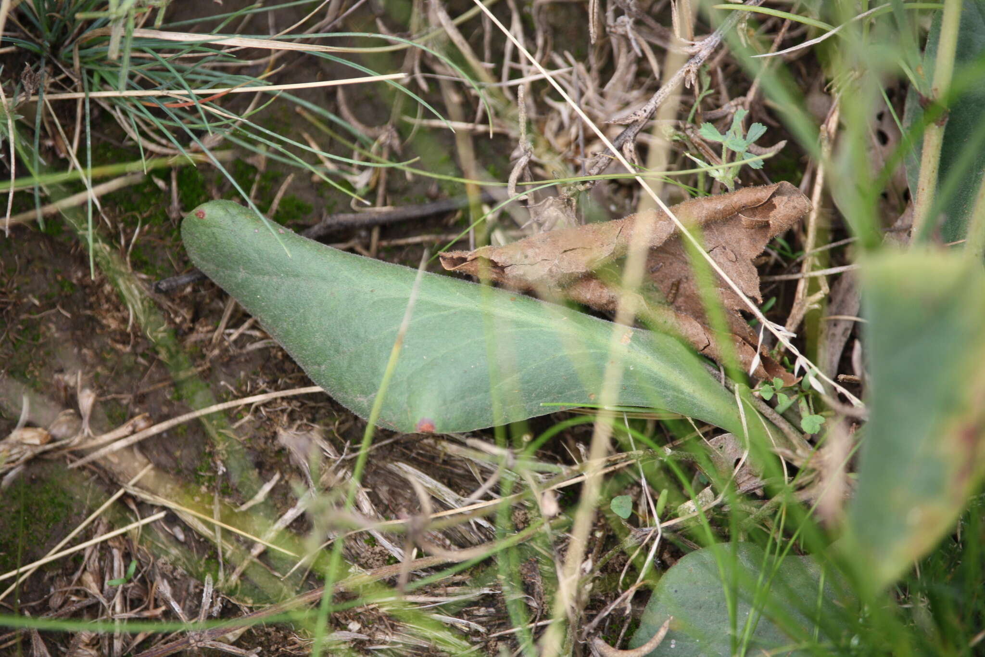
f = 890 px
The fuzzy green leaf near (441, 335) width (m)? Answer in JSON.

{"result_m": 0.028}

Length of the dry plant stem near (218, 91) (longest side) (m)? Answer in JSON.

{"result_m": 0.071}

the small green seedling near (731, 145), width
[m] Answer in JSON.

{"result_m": 0.013}

